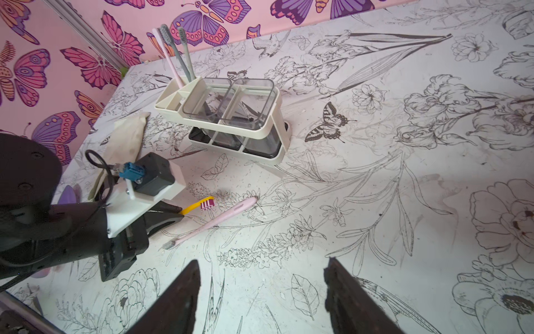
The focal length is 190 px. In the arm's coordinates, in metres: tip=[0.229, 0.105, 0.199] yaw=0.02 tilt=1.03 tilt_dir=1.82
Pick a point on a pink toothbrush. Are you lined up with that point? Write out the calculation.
Pink toothbrush: pixel (249, 202)
Going straight down, the gripper lands at: (312, 277)
Error right in the picture ~ -0.091 m
Error up in the picture ~ 0.102 m
Picture right, in the arm's axes = (cos(yaw), sin(yaw)) = (cos(0.02), sin(0.02)) = (1.000, 0.020)
Picture up, in the arm's axes = (-sin(yaw), cos(yaw)) = (-0.020, 1.000)
Move = error right * picture right + error up * picture up = -0.091 * (1.000, 0.020) + 0.102 * (-0.020, 1.000) = (-0.093, 0.100) m
Goal = tip + move = (0.229, 0.105) + (-0.093, 0.100) = (0.136, 0.205) m
Length of the move = sqrt((-0.093)**2 + 0.100**2) = 0.137 m
Lined up (within 0.02 m)? 0.137 >= 0.02, so no
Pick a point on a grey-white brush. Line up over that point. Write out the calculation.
Grey-white brush: pixel (180, 29)
Going straight down, the gripper lands at: (312, 277)
Error right in the picture ~ -0.141 m
Error up in the picture ~ 0.311 m
Picture right, in the arm's axes = (cos(yaw), sin(yaw)) = (cos(0.02), sin(0.02)) = (1.000, 0.020)
Picture up, in the arm's axes = (-sin(yaw), cos(yaw)) = (-0.020, 1.000)
Move = error right * picture right + error up * picture up = -0.141 * (1.000, 0.020) + 0.311 * (-0.020, 1.000) = (-0.147, 0.308) m
Goal = tip + move = (0.229, 0.105) + (-0.147, 0.308) = (0.082, 0.413) m
Length of the move = sqrt((-0.147)**2 + 0.308**2) = 0.341 m
Lined up before the move (within 0.02 m)? 0.341 >= 0.02, so no
